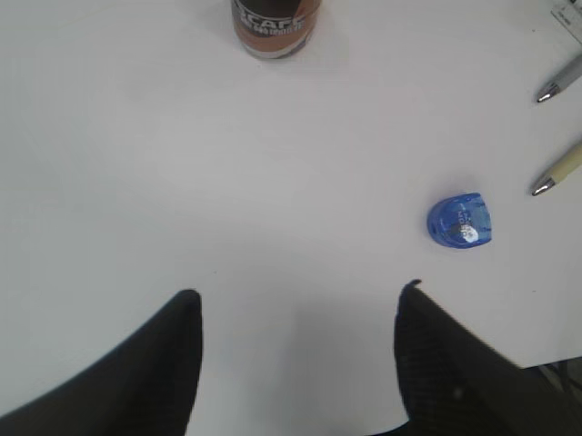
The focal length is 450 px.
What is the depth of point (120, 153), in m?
0.31
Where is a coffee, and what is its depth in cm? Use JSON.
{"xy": [275, 22], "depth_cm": 25.8}
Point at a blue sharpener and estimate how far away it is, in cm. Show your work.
Pixel: (460, 223)
Endpoints: (452, 196), (465, 248)
Apparent span = sqrt((465 - 452)^2 + (248 - 196)^2) = 54 px
True span ≈ 3.7 cm
Depth = focal length * true span / apparent span = 450 * 3.7 / 54 = 30.8 cm
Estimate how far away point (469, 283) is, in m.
0.33
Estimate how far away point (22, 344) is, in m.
0.30
